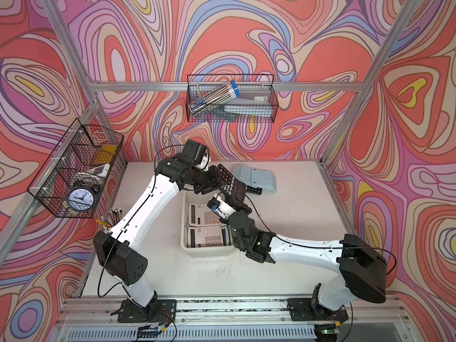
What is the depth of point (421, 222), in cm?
68.1
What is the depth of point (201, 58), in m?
0.856
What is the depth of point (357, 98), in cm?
94.6
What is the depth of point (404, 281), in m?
0.744
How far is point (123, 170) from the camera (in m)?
1.235
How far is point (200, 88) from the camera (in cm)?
90.0
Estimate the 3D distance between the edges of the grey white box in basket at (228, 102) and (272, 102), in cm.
21.1
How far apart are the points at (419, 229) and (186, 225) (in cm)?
83.3
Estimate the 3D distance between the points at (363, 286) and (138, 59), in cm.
102.6
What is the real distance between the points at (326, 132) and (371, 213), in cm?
47.0
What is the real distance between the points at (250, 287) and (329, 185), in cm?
71.6
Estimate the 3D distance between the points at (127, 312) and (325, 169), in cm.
121.6
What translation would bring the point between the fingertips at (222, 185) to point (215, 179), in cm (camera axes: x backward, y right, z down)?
10.3, -2.6, -2.1
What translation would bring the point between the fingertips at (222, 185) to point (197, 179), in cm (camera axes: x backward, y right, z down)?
13.7, -7.8, -2.1
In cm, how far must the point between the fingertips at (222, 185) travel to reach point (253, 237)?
22.7
